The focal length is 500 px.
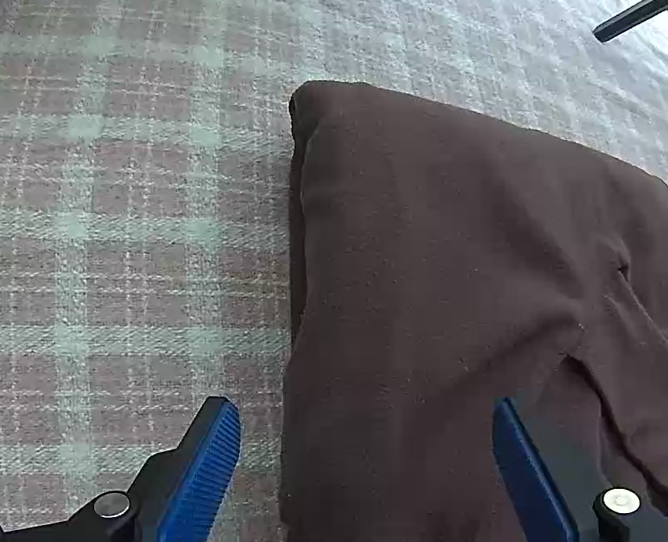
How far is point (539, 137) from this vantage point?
19.5 cm

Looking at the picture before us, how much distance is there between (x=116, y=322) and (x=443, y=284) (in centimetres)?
10.6

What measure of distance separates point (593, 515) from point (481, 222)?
0.113 meters

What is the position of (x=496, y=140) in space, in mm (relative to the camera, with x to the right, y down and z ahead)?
(61, -50, 175)

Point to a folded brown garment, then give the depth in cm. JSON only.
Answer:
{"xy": [480, 340], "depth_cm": 14.9}

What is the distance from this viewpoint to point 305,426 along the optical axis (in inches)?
5.24

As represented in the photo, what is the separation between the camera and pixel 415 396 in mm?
138

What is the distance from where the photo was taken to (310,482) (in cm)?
12.9

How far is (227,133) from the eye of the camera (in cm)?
18.4

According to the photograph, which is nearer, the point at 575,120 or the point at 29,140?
the point at 29,140

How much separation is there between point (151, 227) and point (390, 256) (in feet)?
0.272

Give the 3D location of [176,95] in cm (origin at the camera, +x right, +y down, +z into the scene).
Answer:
(-6.2, -6.8, 17.8)

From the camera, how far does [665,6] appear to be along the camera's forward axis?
322 millimetres

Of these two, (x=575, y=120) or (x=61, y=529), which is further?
(x=575, y=120)

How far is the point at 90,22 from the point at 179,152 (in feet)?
0.243

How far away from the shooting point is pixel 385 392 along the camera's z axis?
0.135 meters

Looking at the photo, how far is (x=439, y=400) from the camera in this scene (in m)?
0.140

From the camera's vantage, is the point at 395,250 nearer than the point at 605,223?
Yes
